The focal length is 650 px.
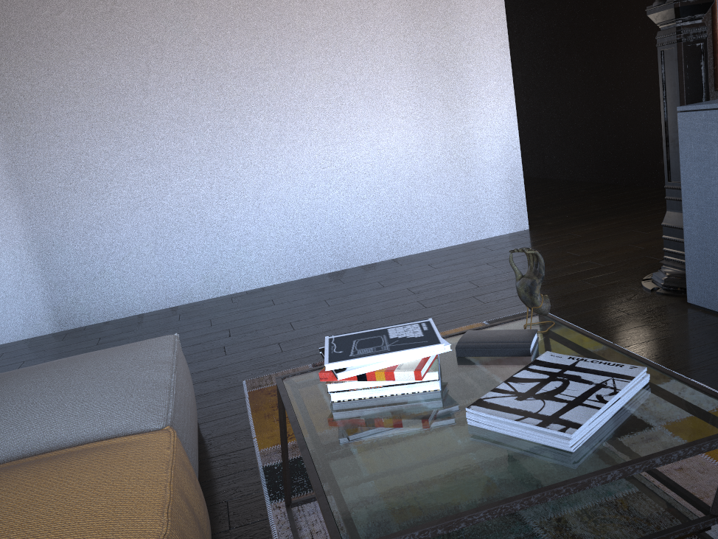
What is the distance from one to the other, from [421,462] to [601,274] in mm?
2626

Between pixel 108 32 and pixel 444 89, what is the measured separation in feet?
7.26

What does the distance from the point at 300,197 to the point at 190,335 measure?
4.30ft

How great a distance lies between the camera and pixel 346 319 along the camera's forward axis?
136 inches

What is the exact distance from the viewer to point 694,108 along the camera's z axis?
254 centimetres

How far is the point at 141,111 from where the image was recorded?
13.6 feet

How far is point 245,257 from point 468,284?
159 centimetres

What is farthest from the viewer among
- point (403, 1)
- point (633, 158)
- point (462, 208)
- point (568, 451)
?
point (633, 158)

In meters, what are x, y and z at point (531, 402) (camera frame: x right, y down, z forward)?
(0.32, 0.25, 1.22)

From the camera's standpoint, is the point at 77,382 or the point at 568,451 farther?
the point at 77,382

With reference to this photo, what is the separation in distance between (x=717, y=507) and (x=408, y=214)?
3622 mm

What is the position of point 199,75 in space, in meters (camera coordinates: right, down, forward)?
(-1.02, -1.23, 4.17)

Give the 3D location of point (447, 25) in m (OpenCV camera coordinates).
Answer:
(0.61, -1.67, 4.50)

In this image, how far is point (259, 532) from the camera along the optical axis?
1.72 meters

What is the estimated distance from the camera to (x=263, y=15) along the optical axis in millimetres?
4202

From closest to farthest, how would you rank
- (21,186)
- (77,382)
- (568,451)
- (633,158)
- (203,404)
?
(568,451)
(77,382)
(203,404)
(21,186)
(633,158)

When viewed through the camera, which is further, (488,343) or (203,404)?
(203,404)

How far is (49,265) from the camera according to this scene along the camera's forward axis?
13.6 feet

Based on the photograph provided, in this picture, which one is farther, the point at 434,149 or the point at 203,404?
the point at 434,149

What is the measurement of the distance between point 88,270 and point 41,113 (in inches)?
39.6

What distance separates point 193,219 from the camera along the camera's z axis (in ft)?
14.2

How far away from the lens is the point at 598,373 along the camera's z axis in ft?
4.26

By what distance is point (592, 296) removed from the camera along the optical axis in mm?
3153
